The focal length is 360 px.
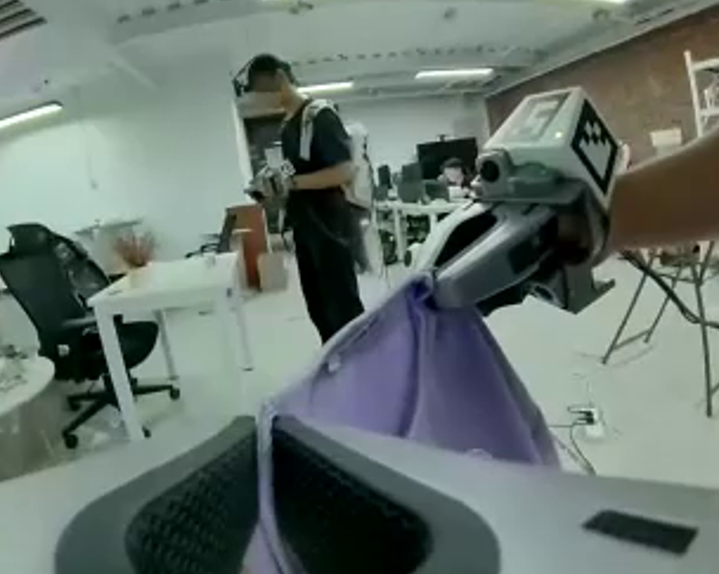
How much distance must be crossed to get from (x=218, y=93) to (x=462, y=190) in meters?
2.99

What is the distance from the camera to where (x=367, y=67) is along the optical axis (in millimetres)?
4384

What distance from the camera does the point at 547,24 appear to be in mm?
3753

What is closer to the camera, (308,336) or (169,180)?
(308,336)

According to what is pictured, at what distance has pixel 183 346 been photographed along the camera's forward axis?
8.084 ft

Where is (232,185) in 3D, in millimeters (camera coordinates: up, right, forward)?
(1182, -1430, 3809)

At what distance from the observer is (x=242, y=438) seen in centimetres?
9.3

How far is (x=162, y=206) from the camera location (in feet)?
11.69

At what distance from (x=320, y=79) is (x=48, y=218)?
156.81 inches

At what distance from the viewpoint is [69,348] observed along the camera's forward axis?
1.22 m

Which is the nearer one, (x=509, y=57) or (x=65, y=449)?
(x=65, y=449)

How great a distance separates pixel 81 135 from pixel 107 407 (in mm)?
3433

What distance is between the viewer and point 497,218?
0.27 metres

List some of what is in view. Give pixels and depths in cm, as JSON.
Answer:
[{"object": "person", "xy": [322, 213], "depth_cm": 139.0}]

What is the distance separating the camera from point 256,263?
3768mm

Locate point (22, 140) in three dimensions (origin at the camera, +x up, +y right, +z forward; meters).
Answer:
(1.762, -3.988, 2.813)

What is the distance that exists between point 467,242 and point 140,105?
4428 mm

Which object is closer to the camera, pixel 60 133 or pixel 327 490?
pixel 327 490
